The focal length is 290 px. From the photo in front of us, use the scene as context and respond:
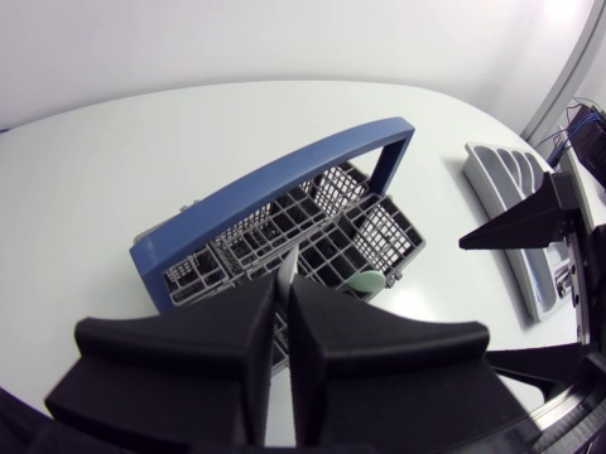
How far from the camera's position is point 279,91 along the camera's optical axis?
545 millimetres

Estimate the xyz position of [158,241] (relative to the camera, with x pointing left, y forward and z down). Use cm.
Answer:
(6.3, 11.4, 0.7)

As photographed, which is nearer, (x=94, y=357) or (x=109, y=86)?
(x=94, y=357)

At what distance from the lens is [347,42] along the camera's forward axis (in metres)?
0.54

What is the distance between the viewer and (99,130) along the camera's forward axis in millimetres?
412

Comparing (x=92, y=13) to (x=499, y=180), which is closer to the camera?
(x=92, y=13)

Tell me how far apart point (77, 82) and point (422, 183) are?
0.71 meters

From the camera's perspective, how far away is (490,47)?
2.022 ft

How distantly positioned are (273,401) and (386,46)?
2.394ft

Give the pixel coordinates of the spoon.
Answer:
(288, 273)

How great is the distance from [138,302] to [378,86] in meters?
0.68

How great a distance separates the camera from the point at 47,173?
1.128 ft

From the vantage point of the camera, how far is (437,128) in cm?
58.3

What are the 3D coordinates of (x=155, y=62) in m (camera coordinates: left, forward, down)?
(0.291, 0.447, -0.326)

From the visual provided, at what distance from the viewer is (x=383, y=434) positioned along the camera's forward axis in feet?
0.10

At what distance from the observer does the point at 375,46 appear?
0.56 meters

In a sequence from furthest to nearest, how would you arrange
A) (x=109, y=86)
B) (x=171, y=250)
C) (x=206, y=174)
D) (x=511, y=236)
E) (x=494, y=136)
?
(x=494, y=136)
(x=109, y=86)
(x=206, y=174)
(x=511, y=236)
(x=171, y=250)

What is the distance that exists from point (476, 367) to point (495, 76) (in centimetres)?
108.6
